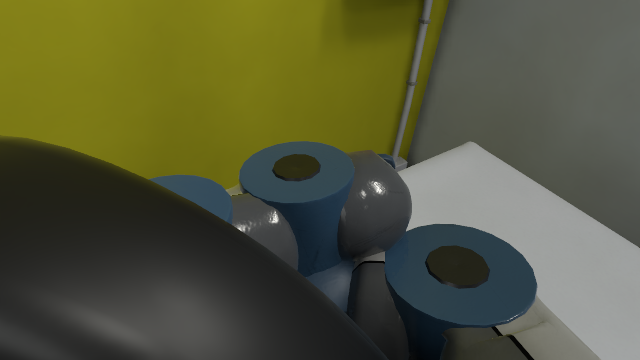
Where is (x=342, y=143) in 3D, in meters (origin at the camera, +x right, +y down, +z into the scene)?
(0.058, -0.093, 1.093)

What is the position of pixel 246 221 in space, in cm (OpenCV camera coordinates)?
(-1.2, 0.7, 6.8)

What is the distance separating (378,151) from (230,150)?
477 mm

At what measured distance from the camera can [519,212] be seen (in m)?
0.519

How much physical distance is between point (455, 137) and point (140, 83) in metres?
0.792

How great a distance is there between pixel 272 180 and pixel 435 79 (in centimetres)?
113.6

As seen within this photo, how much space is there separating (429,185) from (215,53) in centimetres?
44.2

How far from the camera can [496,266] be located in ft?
0.249

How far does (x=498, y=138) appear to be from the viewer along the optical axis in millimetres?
1033

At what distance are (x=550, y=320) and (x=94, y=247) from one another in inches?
2.51

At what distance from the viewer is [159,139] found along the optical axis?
2.543 feet

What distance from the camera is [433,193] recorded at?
20.96 inches

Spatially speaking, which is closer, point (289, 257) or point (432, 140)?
point (289, 257)

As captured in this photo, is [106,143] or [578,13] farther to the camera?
[578,13]

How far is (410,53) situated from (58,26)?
0.751 metres

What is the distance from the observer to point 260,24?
2.505 feet

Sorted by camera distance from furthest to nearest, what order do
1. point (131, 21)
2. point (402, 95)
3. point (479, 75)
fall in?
1. point (402, 95)
2. point (479, 75)
3. point (131, 21)

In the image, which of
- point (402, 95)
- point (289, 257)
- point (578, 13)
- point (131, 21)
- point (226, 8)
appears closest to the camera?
point (289, 257)

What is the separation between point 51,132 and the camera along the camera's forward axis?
25.89 inches

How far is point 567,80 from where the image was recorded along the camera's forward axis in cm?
85.9

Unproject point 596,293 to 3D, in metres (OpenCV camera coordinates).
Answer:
(0.280, 0.115, 0.432)

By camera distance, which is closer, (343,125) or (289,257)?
(289,257)

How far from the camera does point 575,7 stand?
2.644 feet
